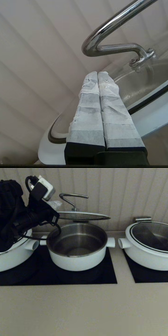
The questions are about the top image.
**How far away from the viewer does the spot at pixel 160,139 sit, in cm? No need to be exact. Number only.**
34

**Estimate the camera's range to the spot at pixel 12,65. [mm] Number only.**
348

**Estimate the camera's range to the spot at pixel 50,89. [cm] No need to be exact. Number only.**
41

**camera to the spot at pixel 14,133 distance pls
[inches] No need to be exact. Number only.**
17

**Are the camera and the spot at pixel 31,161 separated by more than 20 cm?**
Yes.

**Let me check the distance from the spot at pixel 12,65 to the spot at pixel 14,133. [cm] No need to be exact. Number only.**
20

